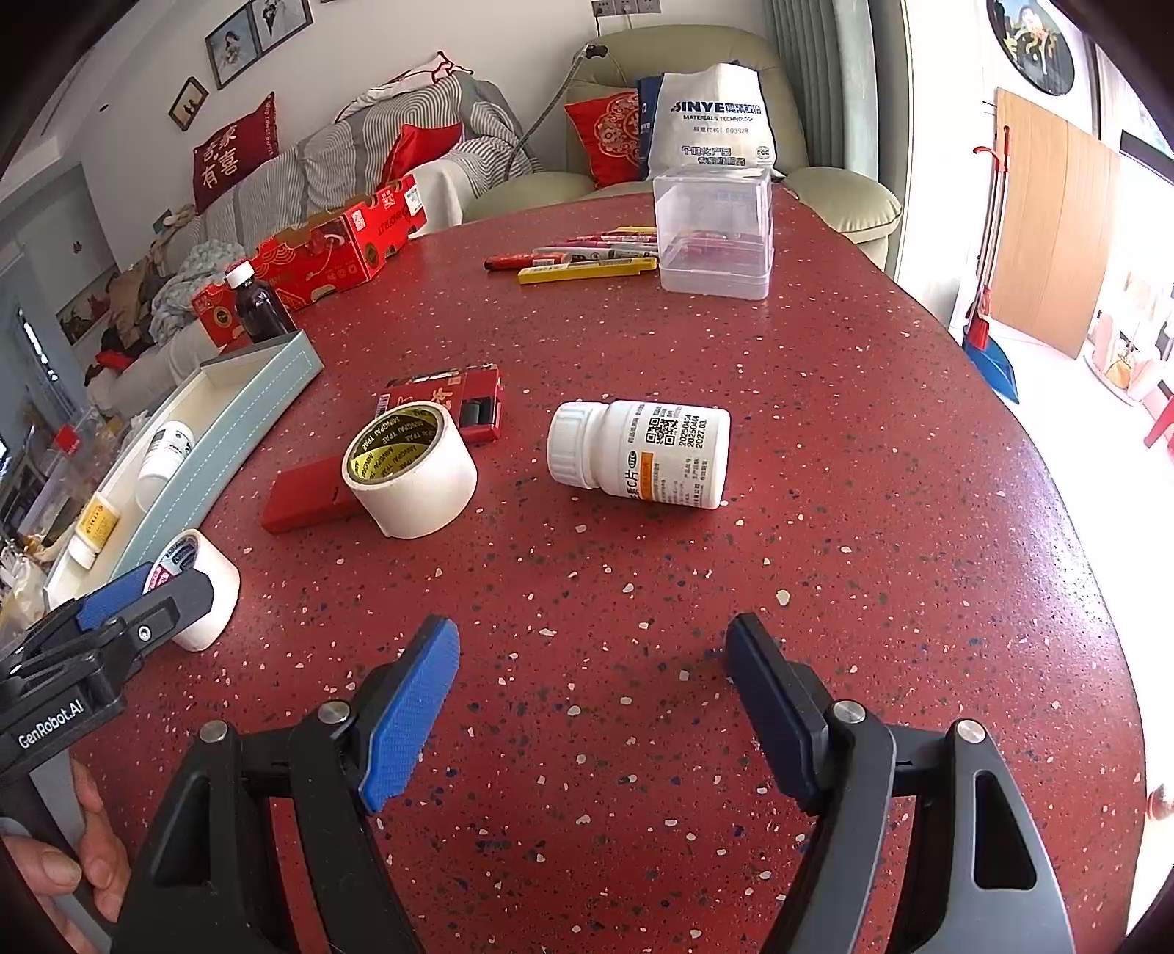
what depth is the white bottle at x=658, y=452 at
approximately 13.3 cm

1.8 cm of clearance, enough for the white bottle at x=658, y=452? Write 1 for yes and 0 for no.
0

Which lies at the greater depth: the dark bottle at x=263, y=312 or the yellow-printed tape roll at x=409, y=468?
the dark bottle

